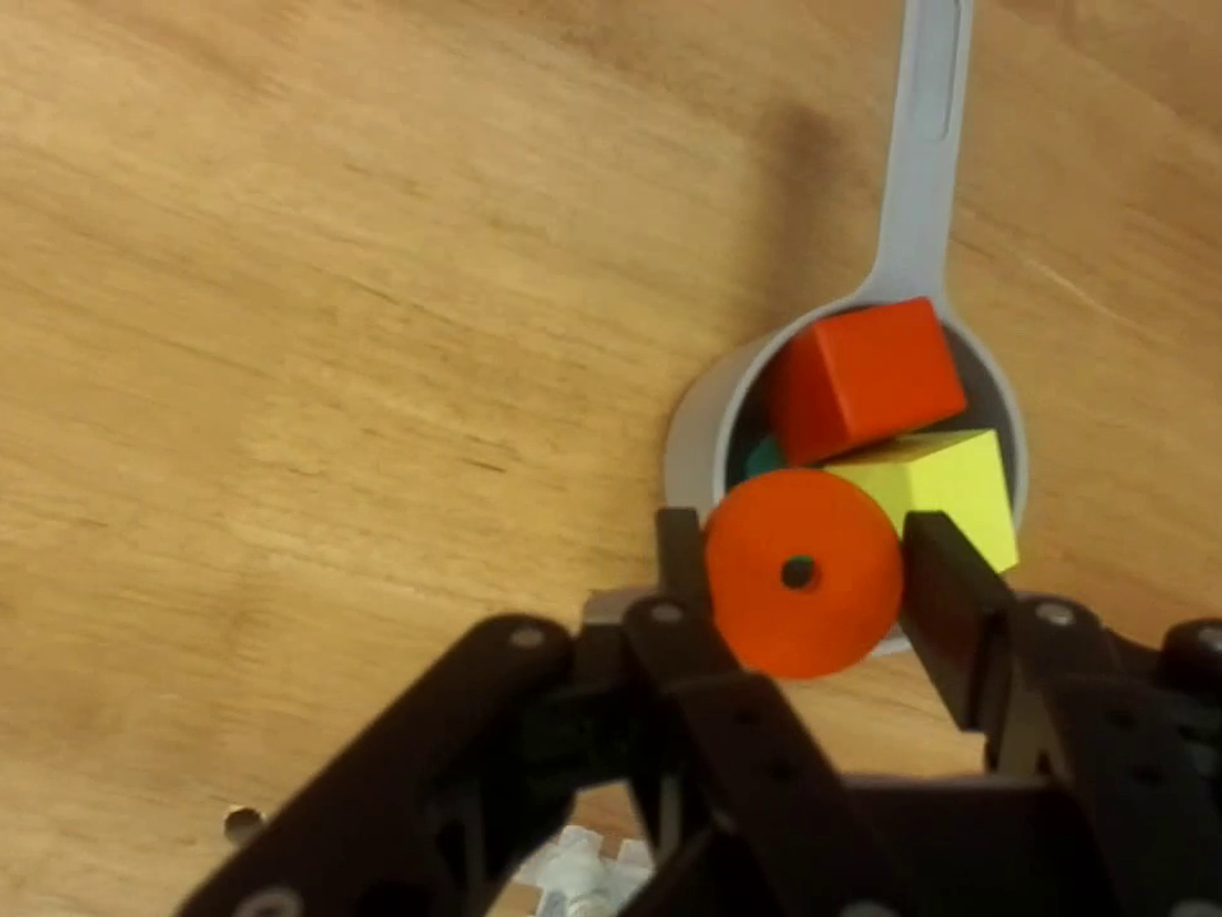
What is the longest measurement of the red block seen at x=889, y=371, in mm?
~45 millimeters
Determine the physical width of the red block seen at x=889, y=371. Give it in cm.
~3.1 centimeters
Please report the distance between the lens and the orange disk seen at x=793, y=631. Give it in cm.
~16.4 centimeters
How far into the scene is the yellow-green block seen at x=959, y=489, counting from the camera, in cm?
~22.1 centimeters
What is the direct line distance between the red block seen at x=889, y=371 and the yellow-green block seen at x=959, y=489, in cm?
~3.5 centimeters
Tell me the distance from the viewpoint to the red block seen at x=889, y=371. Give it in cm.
~21.1 centimeters
